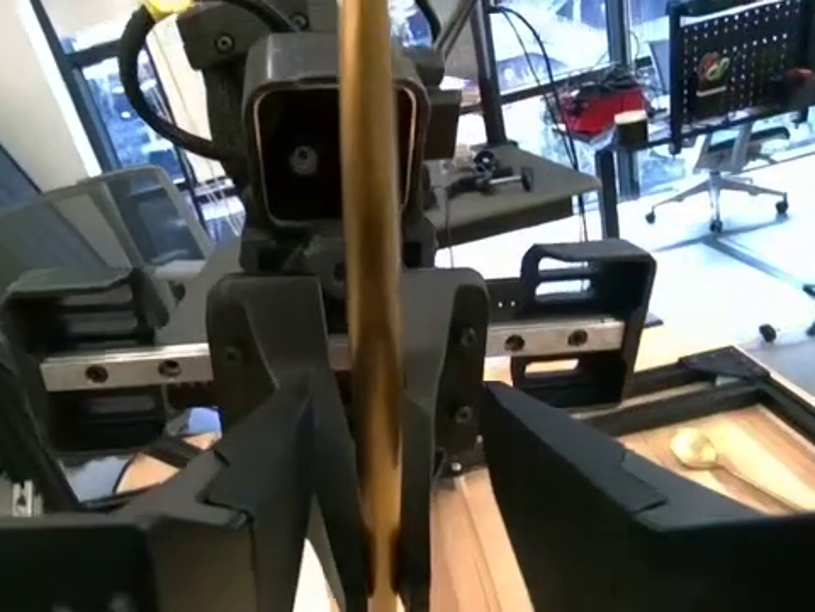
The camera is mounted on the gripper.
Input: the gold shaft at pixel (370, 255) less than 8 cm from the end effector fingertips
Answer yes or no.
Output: yes
